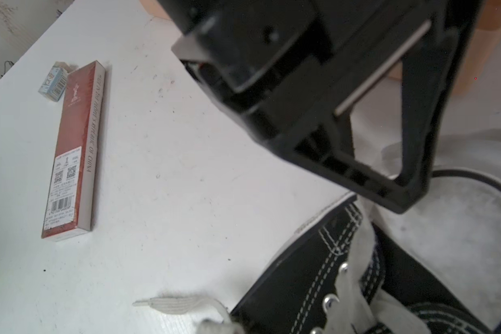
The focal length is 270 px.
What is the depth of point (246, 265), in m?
0.18
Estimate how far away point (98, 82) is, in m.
0.31
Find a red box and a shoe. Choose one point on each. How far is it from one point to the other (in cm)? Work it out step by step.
Red box: at (71, 184), depth ≈ 25.8 cm
Shoe: at (380, 305), depth ≈ 11.7 cm
Offset across the image ≈ 21.8 cm
Depth offset = 25.8 - 11.7 = 14.1 cm
Straight-line distance = √(offset across the image² + depth offset²) = √(21.8² + 14.1²) = 26.0 cm
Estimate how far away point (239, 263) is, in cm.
18.5
